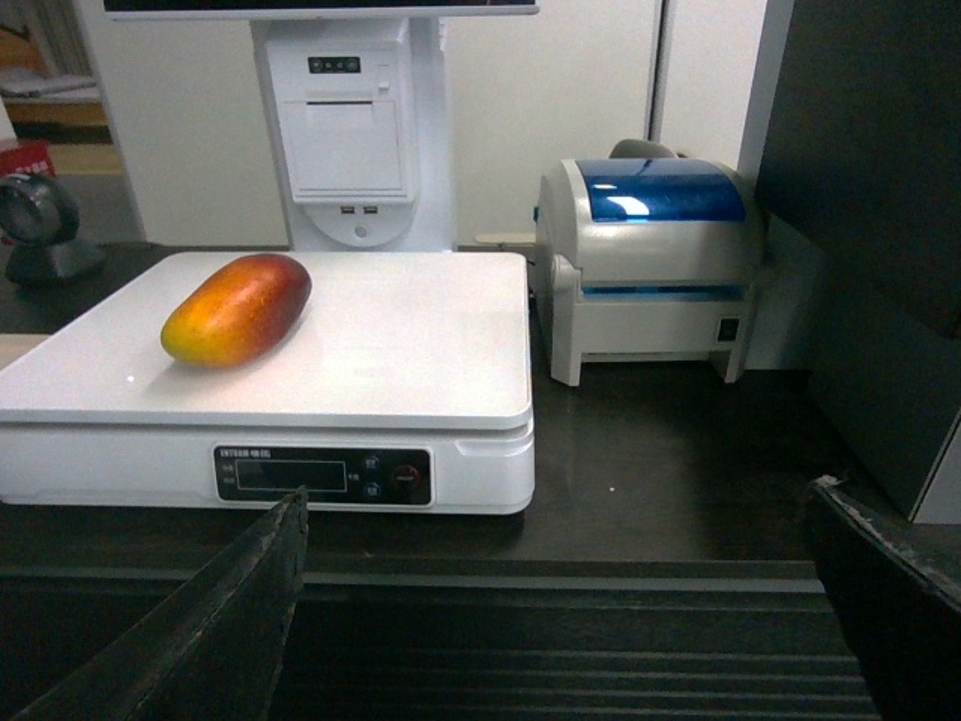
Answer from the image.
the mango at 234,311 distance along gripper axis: 0.265 m
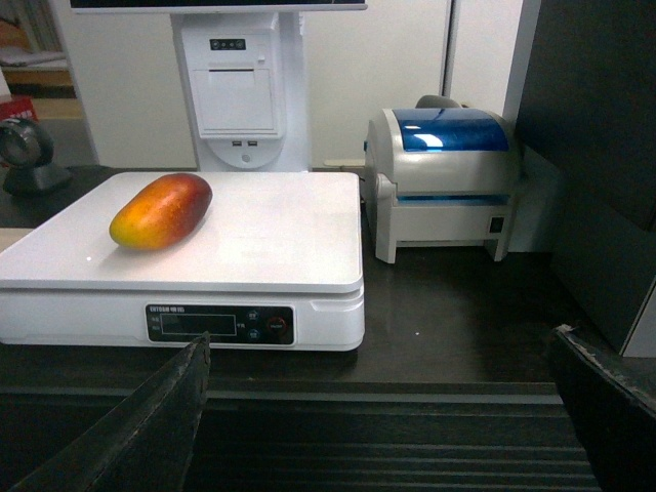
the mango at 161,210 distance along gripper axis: 0.267 m
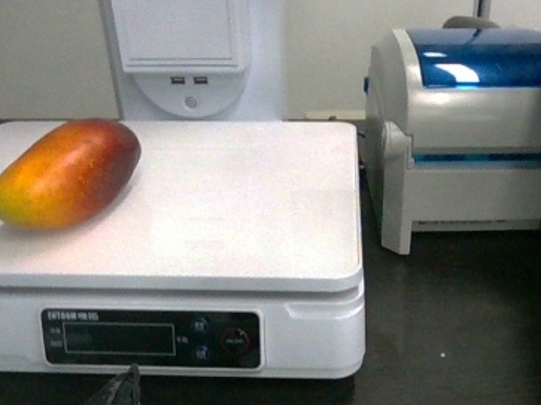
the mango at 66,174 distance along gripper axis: 0.267 m
